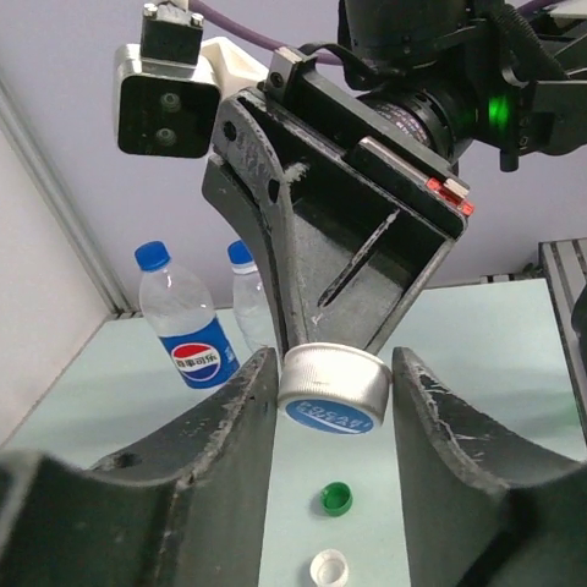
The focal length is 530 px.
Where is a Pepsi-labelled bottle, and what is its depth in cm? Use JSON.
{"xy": [177, 306], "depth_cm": 52.3}
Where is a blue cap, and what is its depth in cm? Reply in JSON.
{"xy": [152, 253], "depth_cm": 50.4}
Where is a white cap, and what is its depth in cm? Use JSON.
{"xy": [328, 563], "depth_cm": 44.7}
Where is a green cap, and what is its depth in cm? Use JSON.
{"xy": [335, 495], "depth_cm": 50.2}
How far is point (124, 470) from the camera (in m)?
0.067
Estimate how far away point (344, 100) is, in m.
0.199
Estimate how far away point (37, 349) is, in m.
0.782
